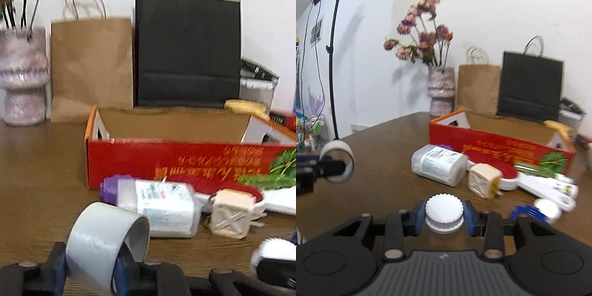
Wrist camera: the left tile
### Tell me if the brown paper bag located at (91, 67) is nearer to the camera than 44 cm. Yes or no?
No

### How far is point (166, 206) from me, looking through this camera (centimeters)? Digits only.
31.3

### Give me the depth of the black paper bag located at (188, 50). Answer in centimeters. Digits only.
74.7

